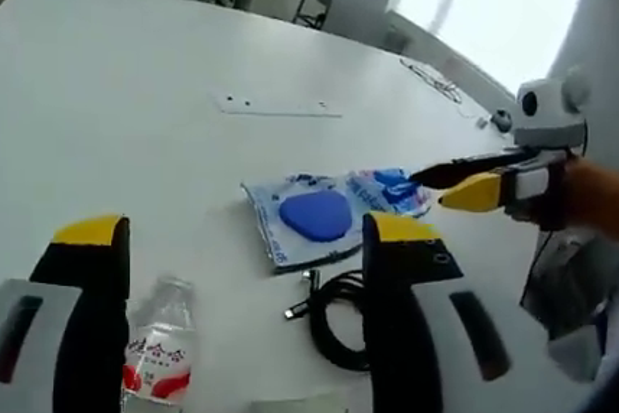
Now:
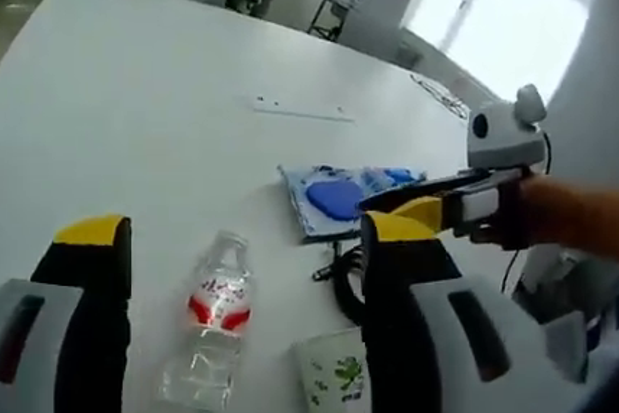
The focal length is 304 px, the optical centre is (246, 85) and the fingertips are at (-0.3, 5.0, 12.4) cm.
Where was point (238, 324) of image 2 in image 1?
[174, 390]
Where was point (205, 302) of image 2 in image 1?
[133, 365]
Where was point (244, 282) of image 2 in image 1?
[183, 340]
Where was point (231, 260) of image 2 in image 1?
[172, 310]
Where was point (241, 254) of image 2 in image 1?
[187, 299]
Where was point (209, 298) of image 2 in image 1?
[138, 360]
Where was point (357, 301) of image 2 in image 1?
[336, 341]
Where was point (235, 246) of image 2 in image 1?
[177, 292]
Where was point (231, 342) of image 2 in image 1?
[166, 409]
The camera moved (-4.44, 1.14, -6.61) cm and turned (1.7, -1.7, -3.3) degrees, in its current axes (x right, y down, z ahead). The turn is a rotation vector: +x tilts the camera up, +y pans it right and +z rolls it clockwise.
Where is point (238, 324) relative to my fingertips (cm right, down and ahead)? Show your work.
Same point in image 1: (174, 390)
Lens distortion: too large to triangulate
Depth by eye: about 16.8 cm
Right of the camera: about -0.5 cm
Down from the camera: about 17.0 cm
Offset = (right, down, depth) - fingertips = (-0.5, 17.0, 16.8) - (-0.3, 5.0, 12.4) = (-0.2, 12.0, 4.4) cm
Between the fingers? no
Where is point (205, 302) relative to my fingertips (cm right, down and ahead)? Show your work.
Same point in image 1: (133, 365)
Lens distortion: too large to triangulate
Depth by eye: about 17.7 cm
Right of the camera: about -2.9 cm
Down from the camera: about 15.6 cm
Offset = (right, down, depth) - fingertips = (-2.9, 15.6, 17.7) - (-0.3, 5.0, 12.4) = (-2.6, 10.6, 5.3) cm
Between the fingers? no
